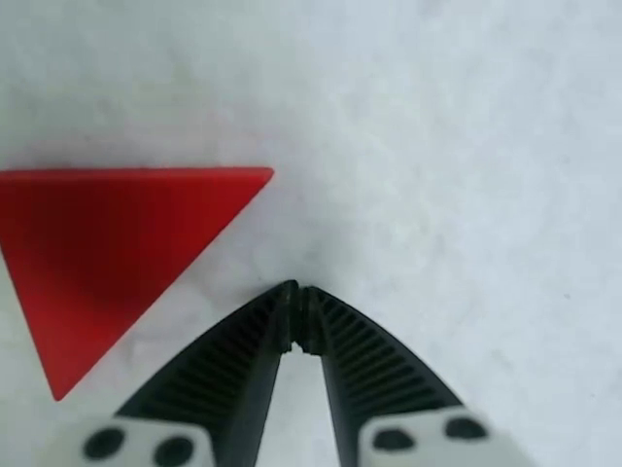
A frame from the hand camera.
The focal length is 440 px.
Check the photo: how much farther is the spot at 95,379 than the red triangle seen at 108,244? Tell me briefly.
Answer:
Roughly 0.031m farther from the camera.
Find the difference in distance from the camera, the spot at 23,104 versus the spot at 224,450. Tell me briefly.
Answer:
Roughly 0.027m.
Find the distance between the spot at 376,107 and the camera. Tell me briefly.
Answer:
Somewhere near 0.095m.
